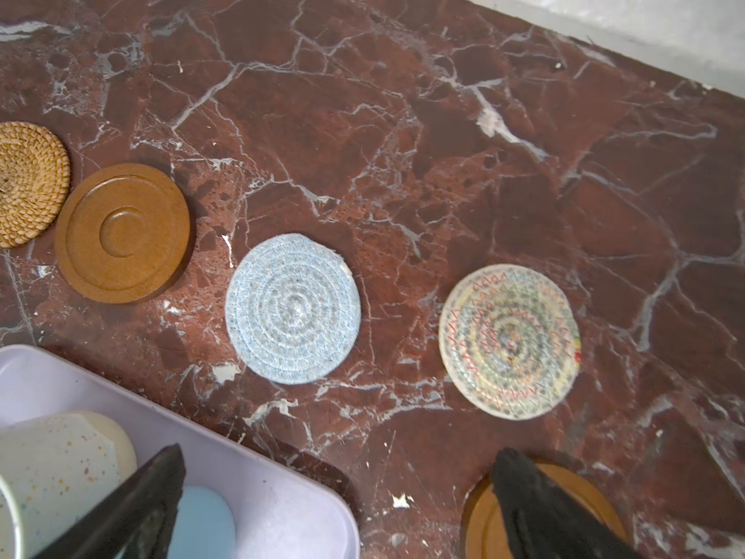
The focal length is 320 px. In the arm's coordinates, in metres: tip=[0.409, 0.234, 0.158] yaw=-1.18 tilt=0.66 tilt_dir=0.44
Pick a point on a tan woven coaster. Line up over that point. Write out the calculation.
Tan woven coaster: at (6, 185)
Spot straight below the gripper: (337, 391)
Offset right in the picture ≈ -0.280 m
Offset up in the picture ≈ 0.161 m
Picture right, in the arm's axes = (cos(yaw), sin(yaw)) = (cos(-1.18), sin(-1.18)) = (0.381, -0.925)
Picture up, in the arm's axes = (-sin(yaw), cos(yaw)) = (0.925, 0.381)
Move = offset right * picture right + offset up * picture up = -0.280 * (0.381, -0.925) + 0.161 * (0.925, 0.381) = (0.042, 0.320) m
New position = tip + move = (0.409, 0.234) + (0.042, 0.320) = (0.451, 0.554) m
Distance to move = sqrt(0.042^2 + 0.320^2) = 0.323 m
Lined up before the move (within 0.02 m)? 0.323 >= 0.02, so no
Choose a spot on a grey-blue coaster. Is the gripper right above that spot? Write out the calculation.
Grey-blue coaster: at (291, 301)
Spot straight below the gripper: (337, 391)
Offset right in the picture ≈ -0.034 m
Offset up in the picture ≈ 0.064 m
Picture right, in the arm's axes = (cos(yaw), sin(yaw)) = (cos(-1.18), sin(-1.18)) = (0.381, -0.925)
Picture up, in the arm's axes = (-sin(yaw), cos(yaw)) = (0.925, 0.381)
Move = offset right * picture right + offset up * picture up = -0.034 * (0.381, -0.925) + 0.064 * (0.925, 0.381) = (0.046, 0.056) m
New position = tip + move = (0.409, 0.234) + (0.046, 0.056) = (0.455, 0.290) m
Distance to move = sqrt(0.046^2 + 0.056^2) = 0.072 m
Lined up (within 0.02 m)? 0.072 >= 0.02, so no
